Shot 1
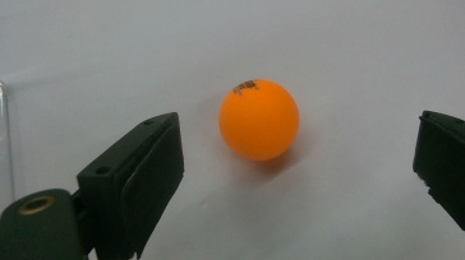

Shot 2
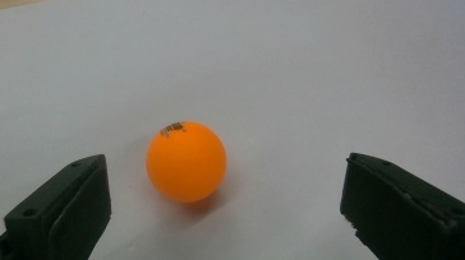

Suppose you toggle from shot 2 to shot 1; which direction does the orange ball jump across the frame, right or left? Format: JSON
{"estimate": "right"}

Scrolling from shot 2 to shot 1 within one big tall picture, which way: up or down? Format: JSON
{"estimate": "down"}

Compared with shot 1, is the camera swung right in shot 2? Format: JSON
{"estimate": "yes"}

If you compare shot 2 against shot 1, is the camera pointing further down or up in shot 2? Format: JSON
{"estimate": "up"}

